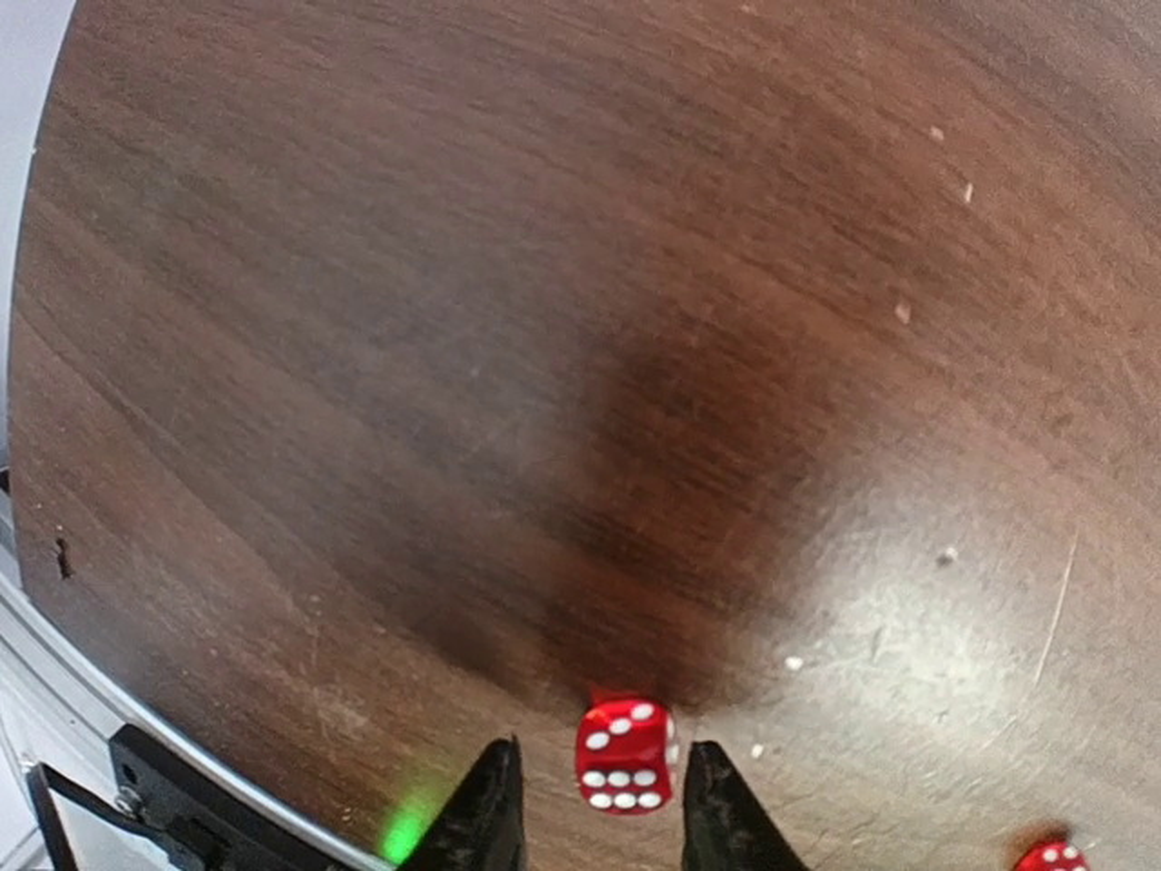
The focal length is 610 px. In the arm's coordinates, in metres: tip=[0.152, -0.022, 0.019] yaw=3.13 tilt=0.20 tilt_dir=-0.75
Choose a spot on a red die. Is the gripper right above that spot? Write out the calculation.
Red die: at (626, 753)
Where the gripper would land: (607, 746)
Error right in the image ≈ 0.003 m
Error up in the image ≈ -0.001 m
Image right, in the arm's axes = (cos(yaw), sin(yaw)) = (cos(3.13), sin(3.13)) = (-1.000, 0.012)
Image up, in the arm's axes = (-sin(yaw), cos(yaw)) = (-0.012, -1.000)
Move = error right * image right + error up * image up = 0.003 * (-1.000, 0.012) + (-0.001) * (-0.012, -1.000) = (-0.003, 0.001) m
Target = tip + move = (0.152, -0.022) + (-0.003, 0.001) = (0.149, -0.021) m
Distance to move = sqrt((-0.003)^2 + 0.001^2) = 0.003 m
Lined up (within 0.02 m)? 0.003 < 0.02, so yes
